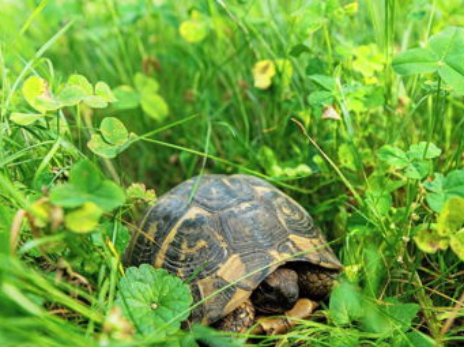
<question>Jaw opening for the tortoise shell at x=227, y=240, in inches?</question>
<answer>It's about 3.9 inches across.</answer>
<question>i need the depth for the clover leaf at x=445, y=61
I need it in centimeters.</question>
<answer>43.7 centimeters, roughly.</answer>
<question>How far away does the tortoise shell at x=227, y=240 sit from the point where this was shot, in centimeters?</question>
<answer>48.7 centimeters, roughly.</answer>
